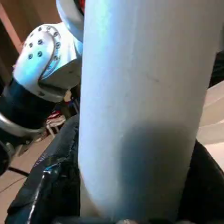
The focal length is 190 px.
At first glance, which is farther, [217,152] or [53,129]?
[53,129]

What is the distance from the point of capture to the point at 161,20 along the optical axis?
4.7cm

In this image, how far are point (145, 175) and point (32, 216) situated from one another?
3.6 centimetres

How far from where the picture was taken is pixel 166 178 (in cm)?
6.4

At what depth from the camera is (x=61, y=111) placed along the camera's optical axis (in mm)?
2208

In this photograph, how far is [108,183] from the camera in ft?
0.208

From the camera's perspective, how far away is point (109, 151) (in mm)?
60

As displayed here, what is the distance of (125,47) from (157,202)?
5.5 cm

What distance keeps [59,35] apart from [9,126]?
0.449 ft

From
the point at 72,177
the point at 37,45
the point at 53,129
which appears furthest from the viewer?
the point at 53,129

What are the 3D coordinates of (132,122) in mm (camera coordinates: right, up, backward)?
(6, -3, -55)

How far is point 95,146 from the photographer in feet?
0.203

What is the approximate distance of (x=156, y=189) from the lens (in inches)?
2.53

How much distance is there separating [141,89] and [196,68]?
0.056ft

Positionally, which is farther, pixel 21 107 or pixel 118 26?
pixel 21 107

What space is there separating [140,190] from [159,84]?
0.037 meters

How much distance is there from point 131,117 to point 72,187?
0.036 m

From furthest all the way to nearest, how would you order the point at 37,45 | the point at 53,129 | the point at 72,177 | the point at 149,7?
the point at 53,129 > the point at 37,45 > the point at 72,177 > the point at 149,7

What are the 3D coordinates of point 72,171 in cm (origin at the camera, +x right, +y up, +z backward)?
(-1.5, -2.3, -6.8)

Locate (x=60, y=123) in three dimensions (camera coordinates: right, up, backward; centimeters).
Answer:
(-62.0, -13.8, -219.4)

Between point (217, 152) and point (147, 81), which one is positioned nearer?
point (147, 81)

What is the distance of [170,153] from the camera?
6.0 centimetres

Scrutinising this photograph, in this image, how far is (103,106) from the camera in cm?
5.8
